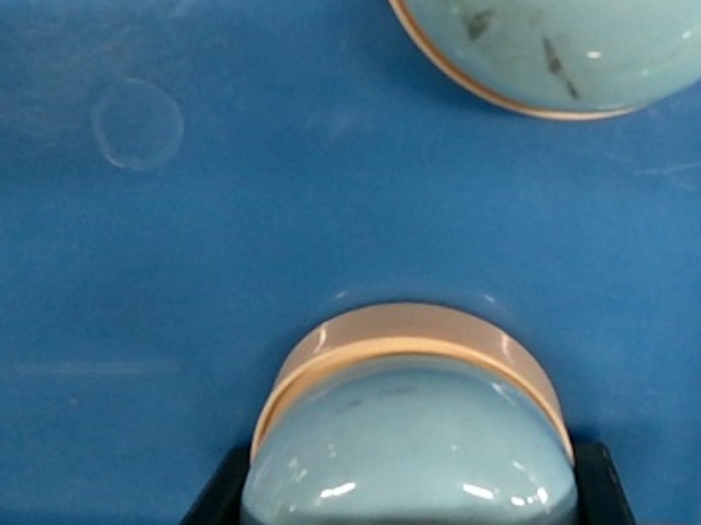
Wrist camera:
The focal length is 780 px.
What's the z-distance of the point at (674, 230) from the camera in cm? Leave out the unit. 13.5
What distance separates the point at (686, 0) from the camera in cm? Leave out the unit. 8.8
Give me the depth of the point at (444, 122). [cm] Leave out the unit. 13.4
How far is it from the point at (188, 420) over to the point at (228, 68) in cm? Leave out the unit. 7.0
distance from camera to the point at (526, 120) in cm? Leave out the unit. 13.2
